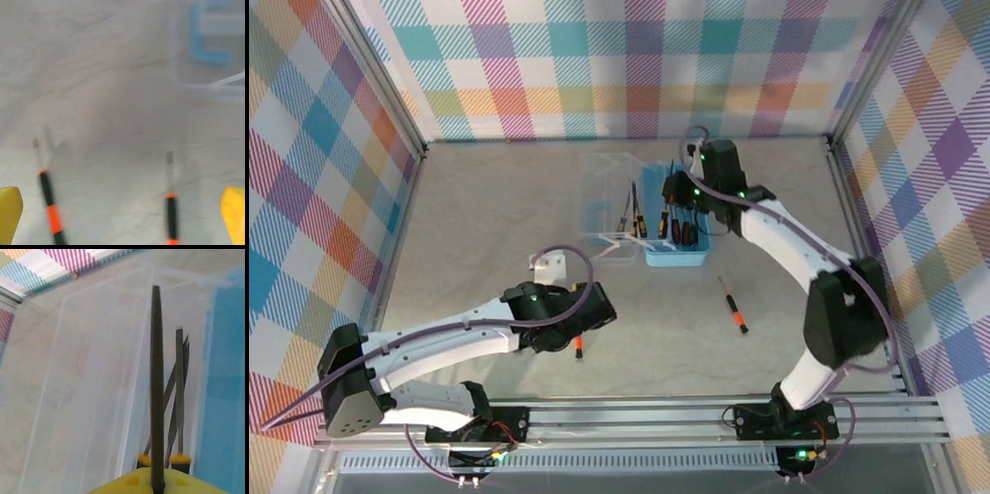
[request] Is the surface at (98, 361) farther from the camera than the surface at (14, 439), or is it the other way around?
[reply] I'd go with the surface at (14, 439).
[request] Is the surface at (104, 370) farther from the camera than the light-blue box located at (236, 390), or is it the other way around?
[reply] I'd go with the surface at (104, 370).
[request] Is the surface at (49, 397) farther from the camera than the surface at (216, 444), or is it the other way around?
[reply] I'd go with the surface at (49, 397).
[request] Is the surface at (25, 270) farther from the camera than the surface at (187, 486), or is it the other way around?
[reply] I'd go with the surface at (25, 270).
[request] Let me check the distance from the light-blue box located at (236, 390) to the surface at (49, 397).
[reply] They're about 34.8 centimeters apart.
[request] Compute the norm of the vector from the surface at (98, 361) to the surface at (104, 370).
[reply] The distance is about 2.5 centimeters.
